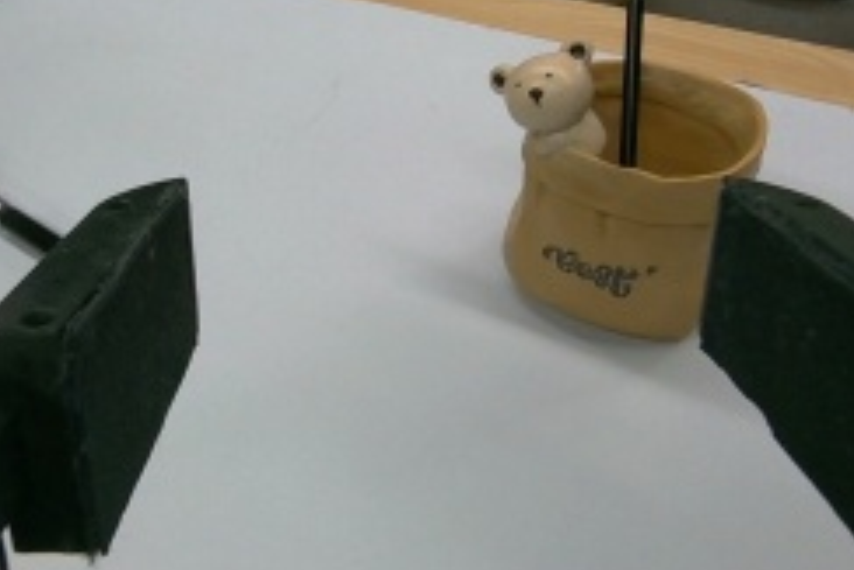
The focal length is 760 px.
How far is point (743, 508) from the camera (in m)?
0.22
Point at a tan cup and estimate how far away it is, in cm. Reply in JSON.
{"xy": [610, 236], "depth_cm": 24.7}
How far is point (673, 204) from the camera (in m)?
0.23
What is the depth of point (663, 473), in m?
0.23
